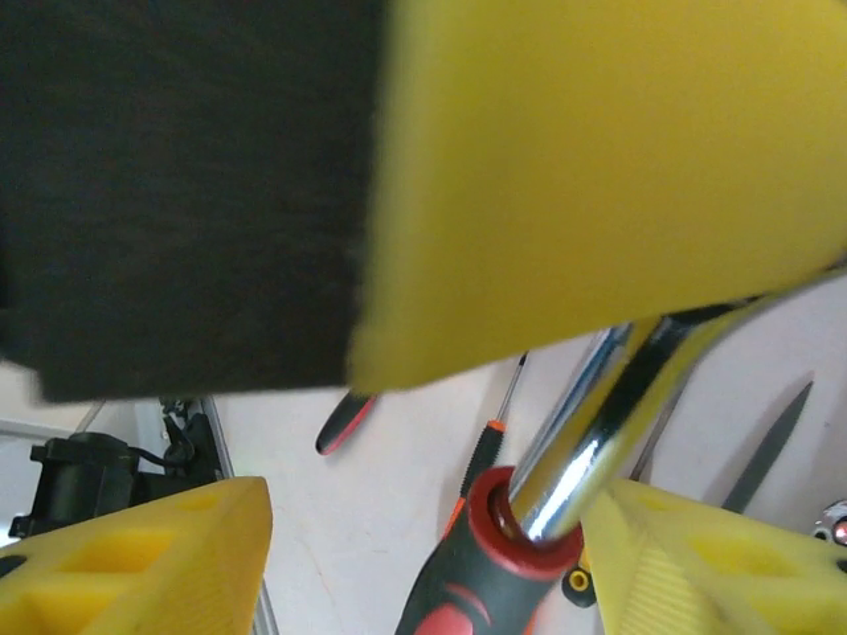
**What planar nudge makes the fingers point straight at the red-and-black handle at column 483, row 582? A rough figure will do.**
Right by 0.01m, down by 0.00m

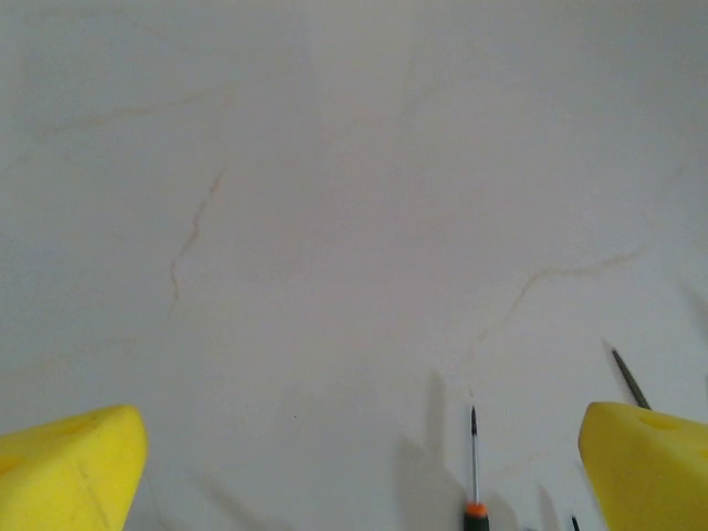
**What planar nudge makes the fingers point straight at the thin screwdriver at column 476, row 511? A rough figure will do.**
Right by 0.06m, down by 0.14m

